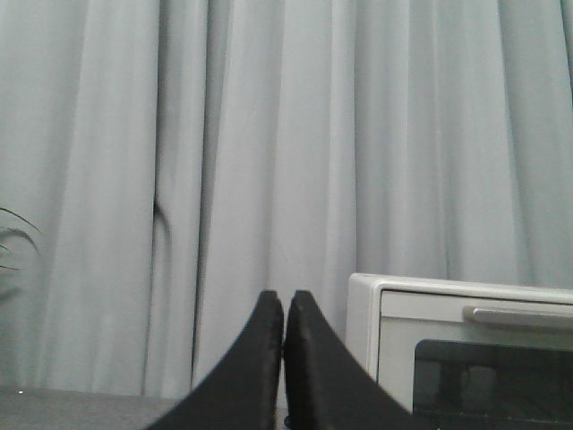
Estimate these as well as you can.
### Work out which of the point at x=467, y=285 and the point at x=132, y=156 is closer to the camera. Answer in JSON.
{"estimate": "point at x=467, y=285"}

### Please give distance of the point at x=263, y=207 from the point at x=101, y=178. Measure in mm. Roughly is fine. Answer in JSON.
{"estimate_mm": 263}

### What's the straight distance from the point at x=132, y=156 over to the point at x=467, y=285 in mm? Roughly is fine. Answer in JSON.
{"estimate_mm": 529}

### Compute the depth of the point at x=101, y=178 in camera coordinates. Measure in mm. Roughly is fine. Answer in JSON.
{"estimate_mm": 710}

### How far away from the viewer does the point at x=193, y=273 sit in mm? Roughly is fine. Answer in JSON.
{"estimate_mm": 703}

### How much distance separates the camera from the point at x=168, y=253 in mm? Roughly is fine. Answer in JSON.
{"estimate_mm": 714}

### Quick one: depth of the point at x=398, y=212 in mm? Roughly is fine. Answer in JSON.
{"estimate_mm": 724}

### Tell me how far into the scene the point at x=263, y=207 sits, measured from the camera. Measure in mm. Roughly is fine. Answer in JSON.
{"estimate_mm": 718}

